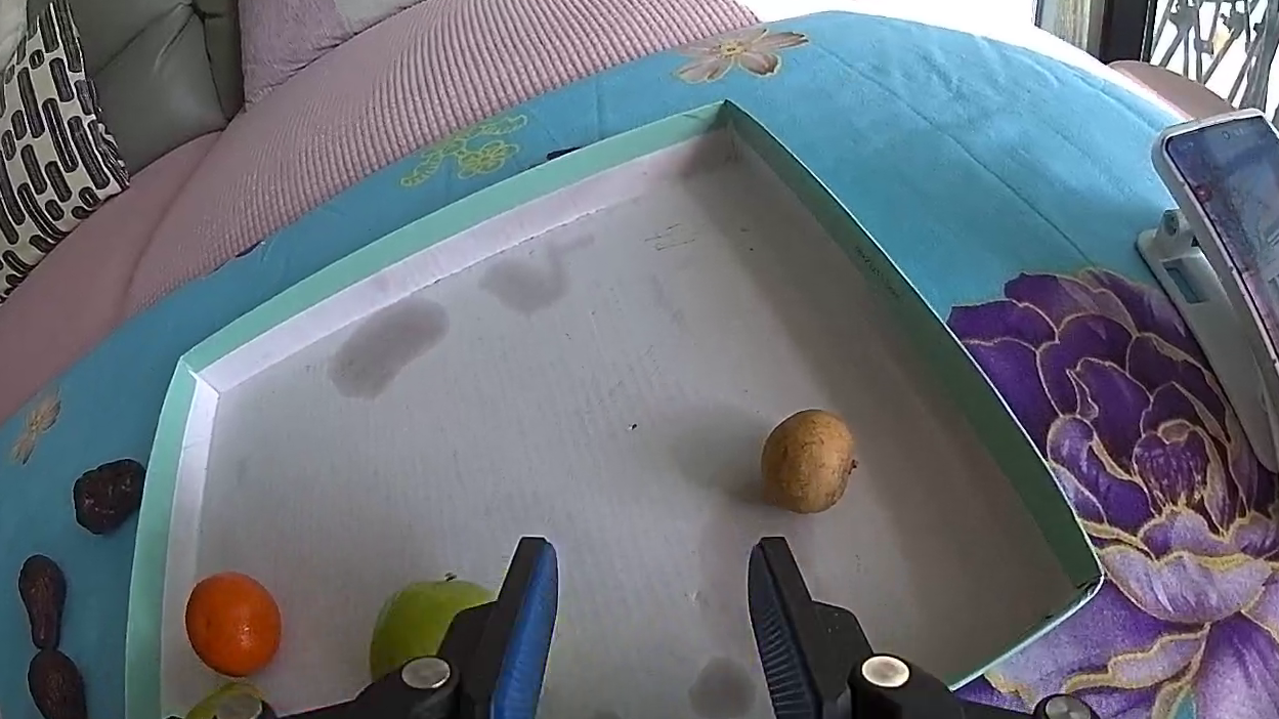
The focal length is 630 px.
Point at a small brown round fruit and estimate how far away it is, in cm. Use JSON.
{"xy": [811, 446], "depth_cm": 15.2}
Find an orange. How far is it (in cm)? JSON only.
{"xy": [230, 617], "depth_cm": 16.0}
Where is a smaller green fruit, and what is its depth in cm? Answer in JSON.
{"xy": [413, 626], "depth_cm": 14.3}
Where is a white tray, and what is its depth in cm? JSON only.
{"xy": [578, 357], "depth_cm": 22.0}
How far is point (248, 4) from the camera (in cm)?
56.4
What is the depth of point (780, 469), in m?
0.155
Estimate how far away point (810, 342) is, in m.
0.199
